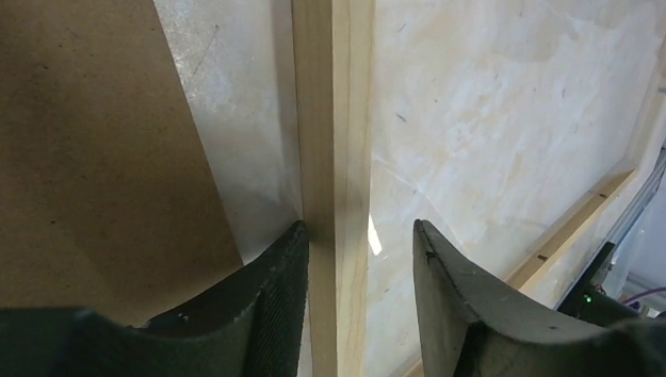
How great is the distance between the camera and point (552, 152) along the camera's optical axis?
29.4cm

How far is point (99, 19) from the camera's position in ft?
0.290

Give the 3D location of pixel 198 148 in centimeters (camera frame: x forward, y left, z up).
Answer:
(11.4, 3.3, 1.0)

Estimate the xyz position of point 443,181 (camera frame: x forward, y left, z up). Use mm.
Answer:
(207, -51, 3)

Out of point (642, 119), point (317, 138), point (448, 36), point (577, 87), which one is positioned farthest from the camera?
point (642, 119)

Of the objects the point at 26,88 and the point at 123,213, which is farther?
the point at 123,213

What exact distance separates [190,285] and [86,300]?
26mm

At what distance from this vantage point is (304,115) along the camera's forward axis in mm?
131

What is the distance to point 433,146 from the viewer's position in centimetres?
18.9

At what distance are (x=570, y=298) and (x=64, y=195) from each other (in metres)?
0.555

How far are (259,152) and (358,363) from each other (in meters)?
0.108

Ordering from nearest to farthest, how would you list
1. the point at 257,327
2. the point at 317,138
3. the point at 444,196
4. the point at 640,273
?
the point at 257,327, the point at 317,138, the point at 444,196, the point at 640,273

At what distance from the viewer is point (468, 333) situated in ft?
0.231

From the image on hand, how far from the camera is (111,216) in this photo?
0.106 metres

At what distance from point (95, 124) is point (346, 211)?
0.249ft

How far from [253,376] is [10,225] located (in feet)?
0.194

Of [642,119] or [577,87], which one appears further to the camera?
[642,119]

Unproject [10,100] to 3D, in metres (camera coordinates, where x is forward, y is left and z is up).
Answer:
(0.084, 0.057, 0.016)

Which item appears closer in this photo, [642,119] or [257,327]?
[257,327]

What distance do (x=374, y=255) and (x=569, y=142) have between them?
0.664 ft

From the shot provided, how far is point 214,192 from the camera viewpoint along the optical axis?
123 mm

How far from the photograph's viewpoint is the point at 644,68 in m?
0.378

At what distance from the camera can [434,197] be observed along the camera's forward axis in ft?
0.676
